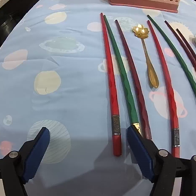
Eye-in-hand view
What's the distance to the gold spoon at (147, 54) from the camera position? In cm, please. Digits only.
16.8

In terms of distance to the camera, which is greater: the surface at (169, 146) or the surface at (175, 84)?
surface at (175, 84)

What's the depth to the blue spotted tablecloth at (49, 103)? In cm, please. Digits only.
13.7

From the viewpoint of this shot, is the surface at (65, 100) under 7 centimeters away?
No.

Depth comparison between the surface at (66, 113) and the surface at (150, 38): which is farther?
surface at (150, 38)

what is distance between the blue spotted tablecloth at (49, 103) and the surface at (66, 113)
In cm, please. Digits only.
2.3

